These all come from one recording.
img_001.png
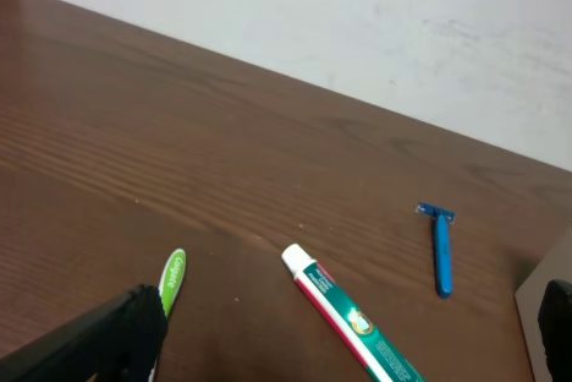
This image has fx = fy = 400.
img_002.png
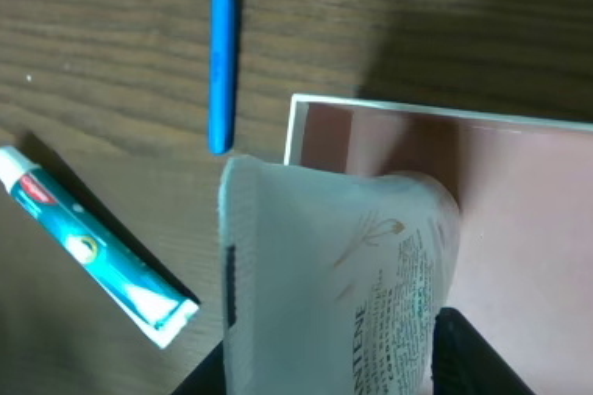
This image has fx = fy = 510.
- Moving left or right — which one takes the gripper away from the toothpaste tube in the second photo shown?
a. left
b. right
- b
